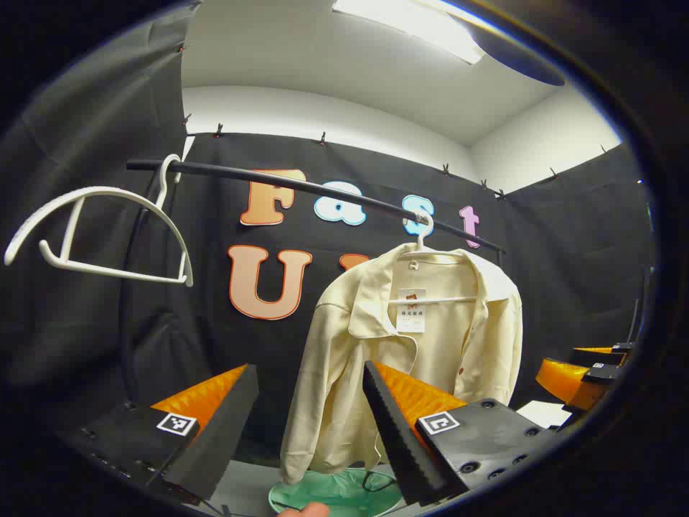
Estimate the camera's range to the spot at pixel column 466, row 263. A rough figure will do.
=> ~39 cm
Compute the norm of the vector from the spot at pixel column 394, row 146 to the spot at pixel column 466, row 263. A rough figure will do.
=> ~170 cm
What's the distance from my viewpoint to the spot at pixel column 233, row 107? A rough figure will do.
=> ~117 cm
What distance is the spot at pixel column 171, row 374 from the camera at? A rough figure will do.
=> ~56 cm
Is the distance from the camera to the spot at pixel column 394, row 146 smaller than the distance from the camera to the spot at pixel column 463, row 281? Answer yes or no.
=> no
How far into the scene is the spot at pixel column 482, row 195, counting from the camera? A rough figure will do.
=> ~125 cm
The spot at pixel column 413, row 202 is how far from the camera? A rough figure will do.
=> ~106 cm
